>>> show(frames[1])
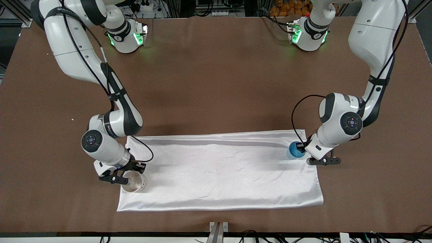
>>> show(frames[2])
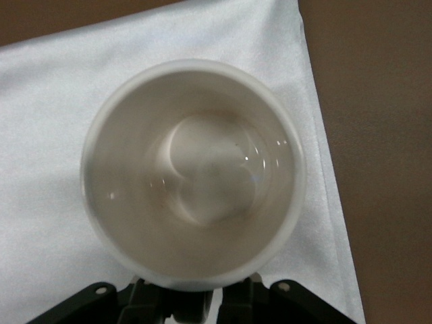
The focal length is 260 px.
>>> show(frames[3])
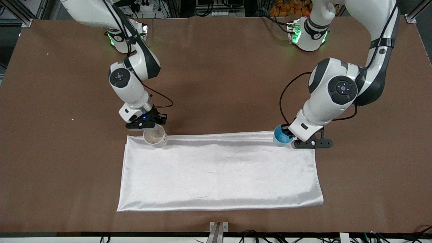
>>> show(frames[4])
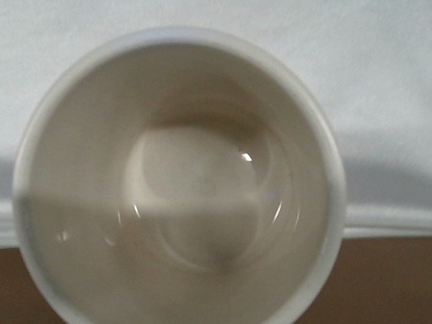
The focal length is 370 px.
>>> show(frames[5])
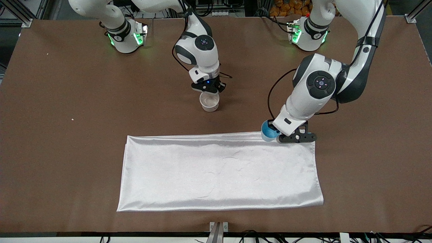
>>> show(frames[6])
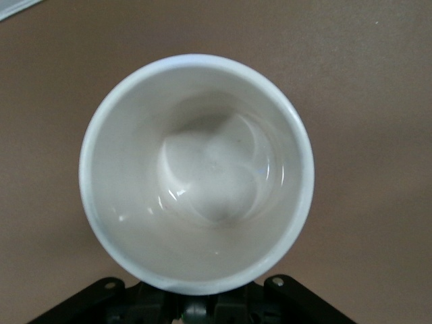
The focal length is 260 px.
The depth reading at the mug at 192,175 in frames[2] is 17.2 centimetres.
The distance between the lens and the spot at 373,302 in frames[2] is 18.2 centimetres.
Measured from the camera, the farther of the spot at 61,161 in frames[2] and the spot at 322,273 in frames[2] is the spot at 61,161 in frames[2].
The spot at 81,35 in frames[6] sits 19.3 centimetres from the camera.
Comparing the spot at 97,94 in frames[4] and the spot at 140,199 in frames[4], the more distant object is the spot at 140,199 in frames[4].
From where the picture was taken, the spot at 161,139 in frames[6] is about 17.3 centimetres away.
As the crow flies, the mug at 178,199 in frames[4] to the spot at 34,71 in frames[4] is 14.3 centimetres.
